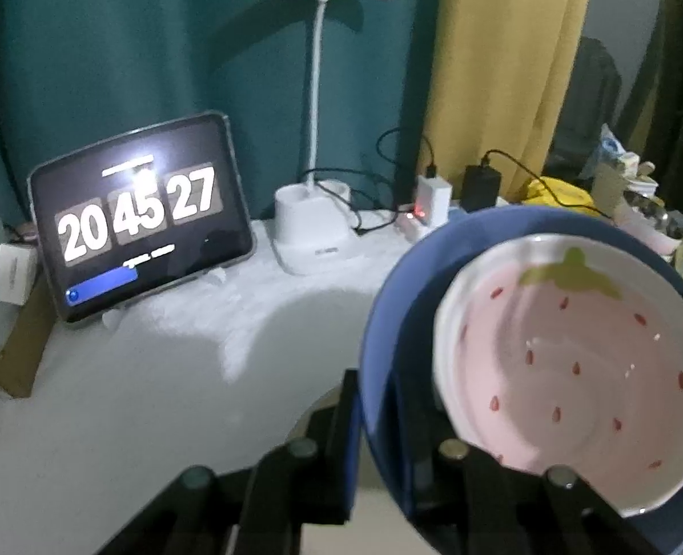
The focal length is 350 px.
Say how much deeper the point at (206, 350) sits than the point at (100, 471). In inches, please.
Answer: Roughly 4.2 inches.
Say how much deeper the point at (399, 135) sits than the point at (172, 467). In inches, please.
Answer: Roughly 10.0 inches.
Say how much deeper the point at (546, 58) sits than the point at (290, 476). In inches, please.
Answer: Roughly 11.1 inches.
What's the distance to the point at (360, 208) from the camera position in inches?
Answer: Roughly 19.8 inches.
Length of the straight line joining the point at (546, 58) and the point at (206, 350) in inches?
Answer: Roughly 21.5 inches.
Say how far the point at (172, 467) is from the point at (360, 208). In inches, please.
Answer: Roughly 16.1 inches.
